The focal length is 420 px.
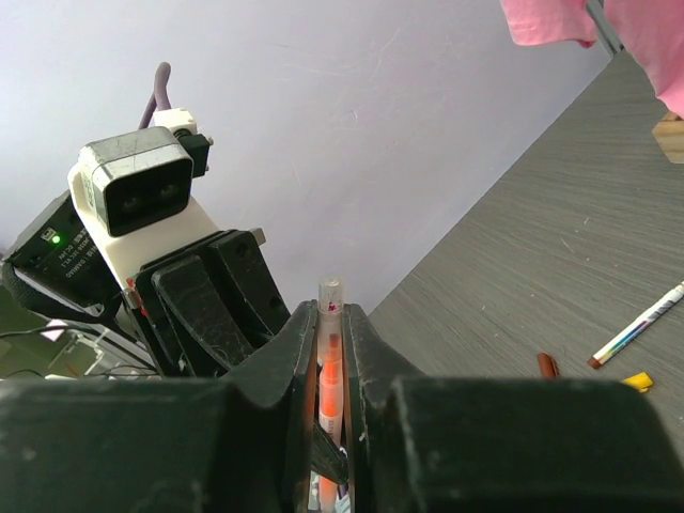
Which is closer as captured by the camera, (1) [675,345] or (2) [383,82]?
(1) [675,345]

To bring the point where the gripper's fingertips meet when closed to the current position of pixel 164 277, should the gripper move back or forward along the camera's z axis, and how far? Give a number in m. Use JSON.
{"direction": "forward", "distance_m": 0.037}

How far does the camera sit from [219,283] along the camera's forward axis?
208 millimetres

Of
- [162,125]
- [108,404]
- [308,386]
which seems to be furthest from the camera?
[162,125]

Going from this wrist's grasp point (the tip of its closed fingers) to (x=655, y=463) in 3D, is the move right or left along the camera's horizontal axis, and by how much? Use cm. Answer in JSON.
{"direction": "right", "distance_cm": 2.5}

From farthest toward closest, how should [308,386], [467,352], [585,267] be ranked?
[467,352]
[585,267]
[308,386]

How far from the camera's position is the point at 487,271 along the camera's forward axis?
602 mm

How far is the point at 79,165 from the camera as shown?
18.1cm

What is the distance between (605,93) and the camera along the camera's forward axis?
26.33 inches

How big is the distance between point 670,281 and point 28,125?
860 mm

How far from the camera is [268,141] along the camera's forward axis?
714 mm

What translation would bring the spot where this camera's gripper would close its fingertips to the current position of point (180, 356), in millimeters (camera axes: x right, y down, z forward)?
(-74, 29, 56)

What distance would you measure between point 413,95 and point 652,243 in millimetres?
450

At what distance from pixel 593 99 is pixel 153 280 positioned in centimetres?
76.0

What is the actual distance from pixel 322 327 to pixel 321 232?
0.65 meters

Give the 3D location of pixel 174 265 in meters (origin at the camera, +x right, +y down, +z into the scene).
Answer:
(-0.074, 0.002, 0.192)

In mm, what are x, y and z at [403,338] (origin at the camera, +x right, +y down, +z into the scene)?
(104, 119, 652)

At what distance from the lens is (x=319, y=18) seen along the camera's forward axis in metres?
0.67

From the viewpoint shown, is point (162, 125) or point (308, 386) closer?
point (308, 386)

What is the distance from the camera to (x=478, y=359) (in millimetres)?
508

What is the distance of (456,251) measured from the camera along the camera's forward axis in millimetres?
697

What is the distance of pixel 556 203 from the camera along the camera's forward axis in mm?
587

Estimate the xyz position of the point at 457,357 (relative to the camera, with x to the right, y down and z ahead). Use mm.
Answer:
(156, 123, 536)

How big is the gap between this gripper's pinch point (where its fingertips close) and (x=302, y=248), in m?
0.64

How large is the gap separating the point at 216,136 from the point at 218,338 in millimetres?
580

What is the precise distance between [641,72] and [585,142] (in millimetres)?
143

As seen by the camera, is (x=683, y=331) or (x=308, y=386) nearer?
(x=308, y=386)
